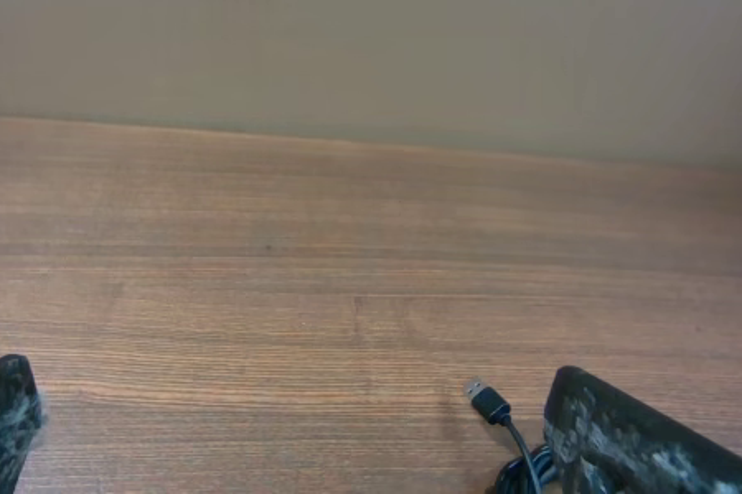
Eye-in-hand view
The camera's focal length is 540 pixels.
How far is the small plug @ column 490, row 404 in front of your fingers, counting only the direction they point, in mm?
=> around 153 mm
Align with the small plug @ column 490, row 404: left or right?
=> right
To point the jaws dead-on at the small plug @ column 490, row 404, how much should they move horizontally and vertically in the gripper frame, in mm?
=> 110 mm right, 169 mm down
